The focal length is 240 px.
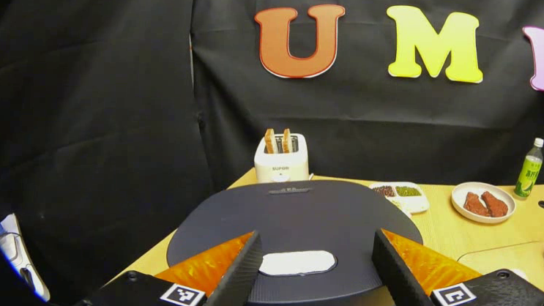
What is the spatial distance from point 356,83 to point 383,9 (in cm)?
33.6

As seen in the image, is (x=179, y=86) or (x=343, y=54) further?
(x=179, y=86)

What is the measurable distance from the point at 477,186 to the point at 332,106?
22.71 inches

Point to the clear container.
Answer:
(509, 259)

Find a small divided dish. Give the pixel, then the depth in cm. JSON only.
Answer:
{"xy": [401, 195], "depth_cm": 57.3}

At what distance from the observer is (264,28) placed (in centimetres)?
79.3

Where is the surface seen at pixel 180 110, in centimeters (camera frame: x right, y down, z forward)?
(-38.7, -19.0, 90.4)

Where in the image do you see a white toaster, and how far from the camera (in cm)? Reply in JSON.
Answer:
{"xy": [281, 157], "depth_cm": 58.1}

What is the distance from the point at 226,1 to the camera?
79.1 cm

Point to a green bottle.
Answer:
(528, 169)

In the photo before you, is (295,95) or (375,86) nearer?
(375,86)

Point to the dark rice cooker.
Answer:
[297, 219]

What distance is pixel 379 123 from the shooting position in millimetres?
726

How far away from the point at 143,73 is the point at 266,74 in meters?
0.487

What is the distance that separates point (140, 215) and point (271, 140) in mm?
671

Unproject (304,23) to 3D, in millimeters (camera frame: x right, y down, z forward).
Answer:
(96, -539, 730)

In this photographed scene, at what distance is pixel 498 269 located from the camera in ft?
0.763

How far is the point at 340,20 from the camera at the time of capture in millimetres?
667

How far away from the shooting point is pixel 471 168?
0.627m

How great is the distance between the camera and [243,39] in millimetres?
823

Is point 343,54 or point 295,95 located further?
point 295,95

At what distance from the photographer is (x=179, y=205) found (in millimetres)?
973
